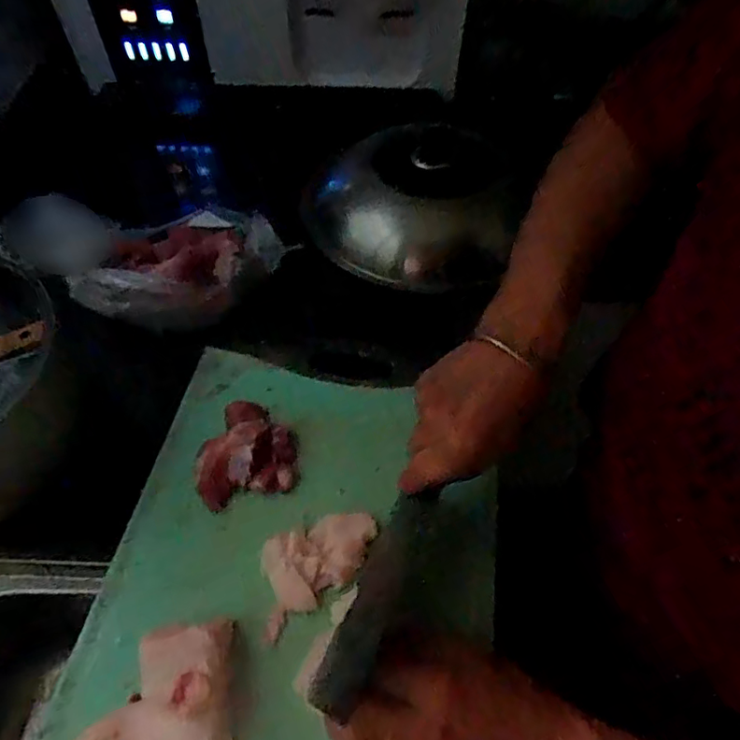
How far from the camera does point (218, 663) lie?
0.356 meters

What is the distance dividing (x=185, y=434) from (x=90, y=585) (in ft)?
0.476

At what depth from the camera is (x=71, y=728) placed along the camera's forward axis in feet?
1.177

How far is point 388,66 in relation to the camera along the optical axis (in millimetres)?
809

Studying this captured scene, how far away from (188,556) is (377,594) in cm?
15.7

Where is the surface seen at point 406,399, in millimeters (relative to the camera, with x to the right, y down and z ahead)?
(35, 28, 510)

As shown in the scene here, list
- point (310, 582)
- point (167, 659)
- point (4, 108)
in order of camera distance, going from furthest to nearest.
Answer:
1. point (4, 108)
2. point (310, 582)
3. point (167, 659)

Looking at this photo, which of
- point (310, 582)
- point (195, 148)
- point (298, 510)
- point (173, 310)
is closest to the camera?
point (310, 582)

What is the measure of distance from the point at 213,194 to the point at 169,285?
1.682ft

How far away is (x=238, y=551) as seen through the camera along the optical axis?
0.438 metres

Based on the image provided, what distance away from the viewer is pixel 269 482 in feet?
1.491

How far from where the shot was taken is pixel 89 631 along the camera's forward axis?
395 millimetres

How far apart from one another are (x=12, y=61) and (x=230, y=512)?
0.786 metres

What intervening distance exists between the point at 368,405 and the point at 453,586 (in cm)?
18.3

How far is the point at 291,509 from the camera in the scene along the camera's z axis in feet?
1.495

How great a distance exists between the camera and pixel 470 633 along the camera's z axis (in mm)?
369

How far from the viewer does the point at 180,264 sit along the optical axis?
1.802 feet

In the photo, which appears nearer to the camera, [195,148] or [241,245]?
[241,245]

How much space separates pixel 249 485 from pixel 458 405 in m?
0.198

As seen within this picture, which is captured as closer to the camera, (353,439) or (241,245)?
(353,439)

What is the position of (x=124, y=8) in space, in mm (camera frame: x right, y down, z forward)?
(-347, -510, 756)

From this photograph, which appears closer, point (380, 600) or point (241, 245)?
point (380, 600)

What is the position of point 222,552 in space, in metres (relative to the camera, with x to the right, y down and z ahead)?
(-0.120, 0.149, 0.437)
